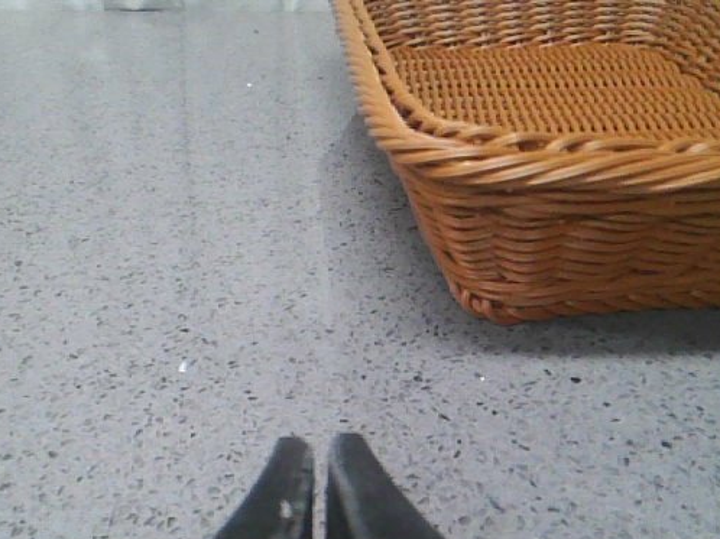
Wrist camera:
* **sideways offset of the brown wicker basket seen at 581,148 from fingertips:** 65 mm to the right
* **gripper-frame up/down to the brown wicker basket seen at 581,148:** 50 mm up
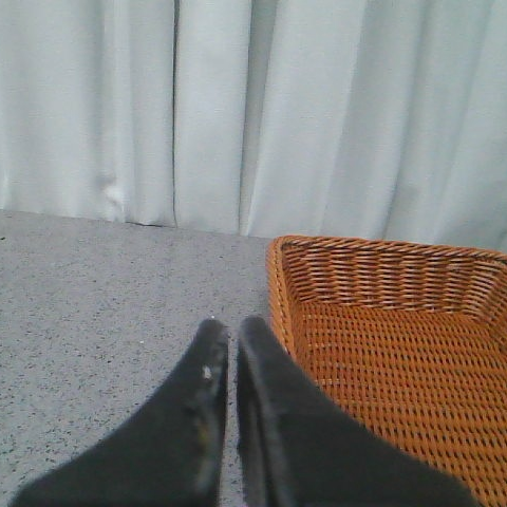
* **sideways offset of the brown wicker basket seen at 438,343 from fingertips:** 179 mm to the right
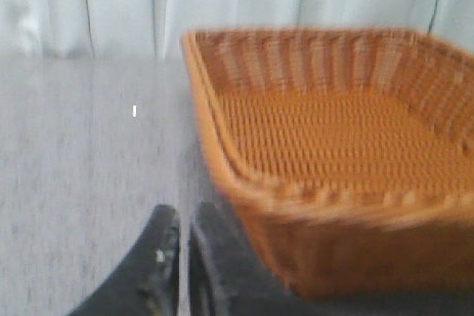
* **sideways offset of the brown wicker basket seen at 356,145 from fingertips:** 137 mm to the right
